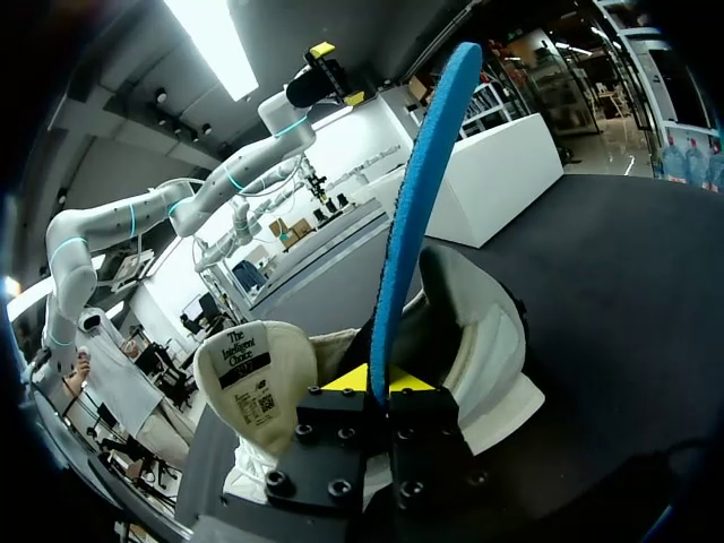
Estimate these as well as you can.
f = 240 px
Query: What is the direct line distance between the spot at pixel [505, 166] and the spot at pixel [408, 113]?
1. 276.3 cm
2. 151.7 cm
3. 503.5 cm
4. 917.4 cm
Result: 3
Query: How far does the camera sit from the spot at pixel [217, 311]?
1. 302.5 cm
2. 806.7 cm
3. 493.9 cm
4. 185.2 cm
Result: 4
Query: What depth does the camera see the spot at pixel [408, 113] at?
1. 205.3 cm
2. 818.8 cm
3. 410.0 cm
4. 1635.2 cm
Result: 3
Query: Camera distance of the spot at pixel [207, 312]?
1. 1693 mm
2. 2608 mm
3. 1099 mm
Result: 1
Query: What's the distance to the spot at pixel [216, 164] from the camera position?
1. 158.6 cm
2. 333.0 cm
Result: 2
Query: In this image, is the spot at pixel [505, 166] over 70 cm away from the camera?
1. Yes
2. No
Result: 2
